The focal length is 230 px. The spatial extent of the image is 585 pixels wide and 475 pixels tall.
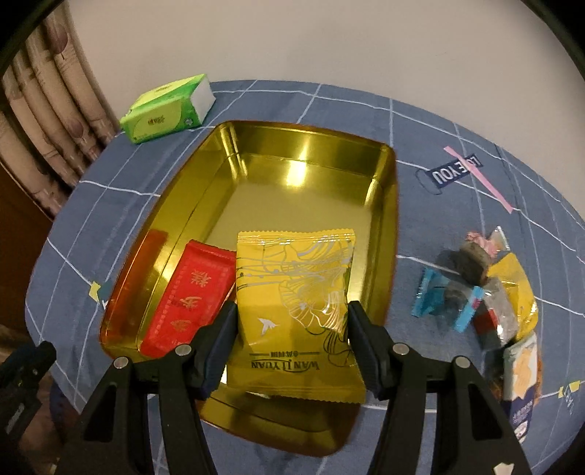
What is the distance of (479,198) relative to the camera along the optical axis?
20.4 centimetres

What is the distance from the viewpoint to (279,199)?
0.680 feet

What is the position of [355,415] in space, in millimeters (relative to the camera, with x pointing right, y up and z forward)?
(34, -88, 91)

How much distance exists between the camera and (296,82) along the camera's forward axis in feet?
1.075

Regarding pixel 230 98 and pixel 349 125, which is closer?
pixel 349 125

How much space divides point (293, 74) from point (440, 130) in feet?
0.894

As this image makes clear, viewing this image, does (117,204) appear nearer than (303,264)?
No

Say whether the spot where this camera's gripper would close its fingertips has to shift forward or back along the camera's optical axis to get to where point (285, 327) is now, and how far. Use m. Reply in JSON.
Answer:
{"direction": "back", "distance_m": 0.029}

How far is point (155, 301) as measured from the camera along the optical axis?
0.539 feet

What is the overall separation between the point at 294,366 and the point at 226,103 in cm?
37.5

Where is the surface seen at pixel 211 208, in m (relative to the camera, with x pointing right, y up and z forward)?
(-0.077, 0.039, 0.206)

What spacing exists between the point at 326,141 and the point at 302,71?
24.7 cm

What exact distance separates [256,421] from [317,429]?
0.043m

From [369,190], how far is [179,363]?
0.209m

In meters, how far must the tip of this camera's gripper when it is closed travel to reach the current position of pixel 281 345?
0.033

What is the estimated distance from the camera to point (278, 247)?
0.126 m

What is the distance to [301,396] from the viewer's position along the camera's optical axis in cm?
9.3

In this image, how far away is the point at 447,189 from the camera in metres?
0.210

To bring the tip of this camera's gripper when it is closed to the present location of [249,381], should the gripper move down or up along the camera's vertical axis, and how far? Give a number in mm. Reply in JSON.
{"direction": "down", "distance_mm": 28}

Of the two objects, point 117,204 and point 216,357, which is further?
point 117,204

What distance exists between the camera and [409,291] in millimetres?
165

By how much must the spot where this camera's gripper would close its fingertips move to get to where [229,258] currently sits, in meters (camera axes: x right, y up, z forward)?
(-0.050, 0.028, 0.043)

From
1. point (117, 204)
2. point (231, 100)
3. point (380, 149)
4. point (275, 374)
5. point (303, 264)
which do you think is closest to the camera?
point (275, 374)

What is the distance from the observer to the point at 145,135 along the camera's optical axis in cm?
26.7

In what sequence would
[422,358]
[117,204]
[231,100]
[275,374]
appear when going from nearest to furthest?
[422,358]
[275,374]
[117,204]
[231,100]

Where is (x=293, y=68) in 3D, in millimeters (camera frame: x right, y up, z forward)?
(3, 323, 310)

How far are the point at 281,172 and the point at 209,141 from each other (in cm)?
8.0
